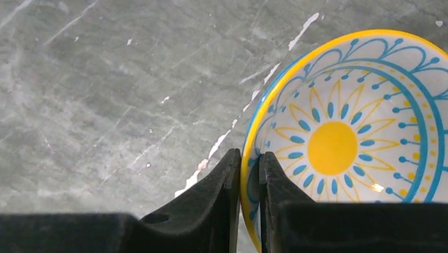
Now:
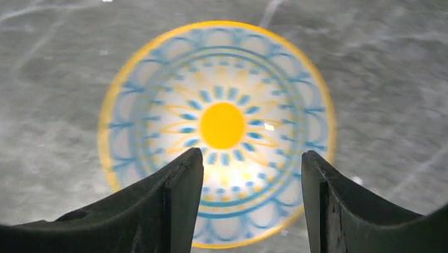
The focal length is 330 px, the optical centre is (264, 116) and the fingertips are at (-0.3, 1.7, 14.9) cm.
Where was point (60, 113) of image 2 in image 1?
[79, 94]
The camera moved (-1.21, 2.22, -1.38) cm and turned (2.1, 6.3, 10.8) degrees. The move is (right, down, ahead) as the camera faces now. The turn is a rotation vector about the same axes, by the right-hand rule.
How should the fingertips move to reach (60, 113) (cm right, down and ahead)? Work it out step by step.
Same point in image 1: (79, 94)
Lens distortion: small
Without the rotation = (79, 94) rotated by (-2.1, -6.3, -10.8) degrees = (28, 146)
Parallax in y = 146 - 113 = 33 px
Pixels from centre = 146 - 116 = 30 px
Depth = (focal length * move down - pixels from centre * move ahead) / parallax = (330 * 2.22 - 30 * (-1.38)) / 33 = (732.6 - (-41.4)) / 33 = 774 / 33 = 23.5 cm
Right of the camera: about -14.7 cm
Down from the camera: about -0.2 cm
From the fingertips = (right, down, depth) - fingertips = (-14.7, -0.2, 23.5) - (-0.3, 1.7, 14.9) = (-14.4, -1.9, 8.6) cm
Would the fingertips close on that exact spot? no
